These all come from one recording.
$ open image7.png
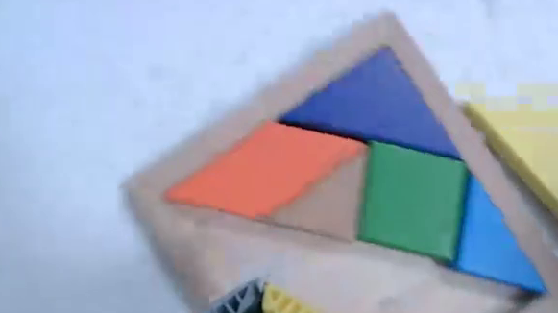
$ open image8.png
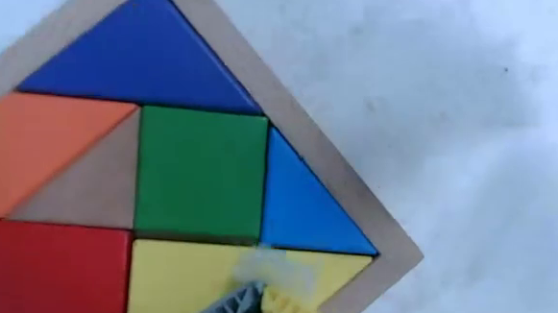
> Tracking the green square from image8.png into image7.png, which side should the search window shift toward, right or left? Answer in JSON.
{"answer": "right"}
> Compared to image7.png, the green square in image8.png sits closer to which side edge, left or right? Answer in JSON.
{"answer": "left"}
